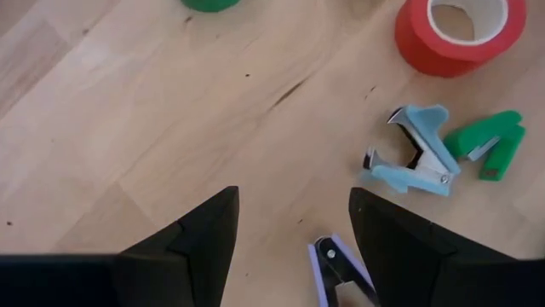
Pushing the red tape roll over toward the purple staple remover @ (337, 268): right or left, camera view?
left
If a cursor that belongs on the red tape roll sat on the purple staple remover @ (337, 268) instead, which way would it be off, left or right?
left
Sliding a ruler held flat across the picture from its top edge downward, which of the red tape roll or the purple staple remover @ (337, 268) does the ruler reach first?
the red tape roll
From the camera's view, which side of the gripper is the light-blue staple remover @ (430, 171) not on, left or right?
left
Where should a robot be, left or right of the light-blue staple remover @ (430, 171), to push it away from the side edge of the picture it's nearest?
right
